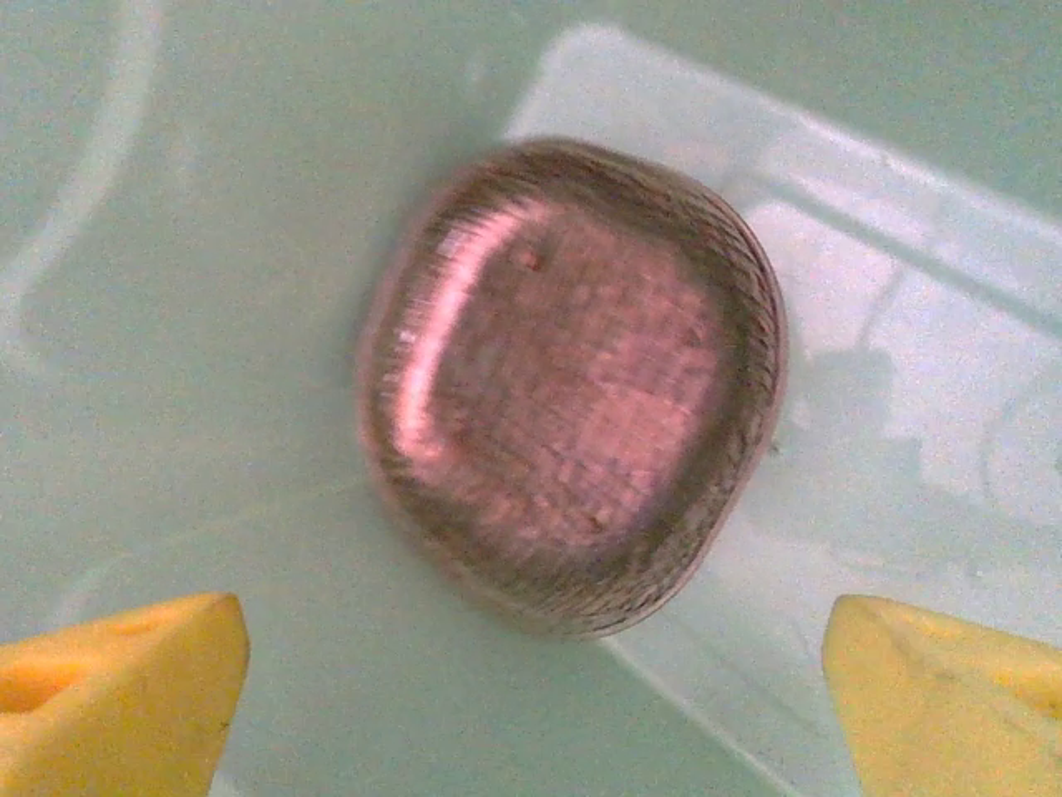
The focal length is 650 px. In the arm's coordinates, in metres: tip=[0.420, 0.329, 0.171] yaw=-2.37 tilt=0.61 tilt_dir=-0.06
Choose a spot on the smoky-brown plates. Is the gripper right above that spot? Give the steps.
Smoky-brown plates: pixel (571, 374)
Where the gripper would land: (700, 498)
Error right in the image ~ -0.046 m
Error up in the image ~ 0.038 m
Image right, in the arm's axes = (cos(yaw), sin(yaw)) = (cos(-2.37), sin(-2.37)) = (-0.717, -0.697)
Image up, in the arm's axes = (-sin(yaw), cos(yaw)) = (0.697, -0.717)
Move = error right * image right + error up * image up = -0.046 * (-0.717, -0.697) + 0.038 * (0.697, -0.717) = (0.059, 0.005) m
Goal = tip + move = (0.420, 0.329) + (0.059, 0.005) = (0.479, 0.334) m
Length of the move = sqrt(0.059**2 + 0.005**2) = 0.059 m
Lined up (within 0.02 m)? 0.059 >= 0.02, so no
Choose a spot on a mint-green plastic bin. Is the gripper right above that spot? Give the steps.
Mint-green plastic bin: pixel (199, 200)
Where the gripper would land: (700, 498)
Error right in the image ~ -0.125 m
Error up in the image ~ 0.087 m
Image right, in the arm's axes = (cos(yaw), sin(yaw)) = (cos(-2.37), sin(-2.37)) = (-0.717, -0.697)
Image up, in the arm's axes = (-sin(yaw), cos(yaw)) = (0.697, -0.717)
Move = error right * image right + error up * image up = -0.125 * (-0.717, -0.697) + 0.087 * (0.697, -0.717) = (0.150, 0.025) m
Goal = tip + move = (0.420, 0.329) + (0.150, 0.025) = (0.570, 0.354) m
Length of the move = sqrt(0.150**2 + 0.025**2) = 0.152 m
Lined up (within 0.02 m)? 0.152 >= 0.02, so no
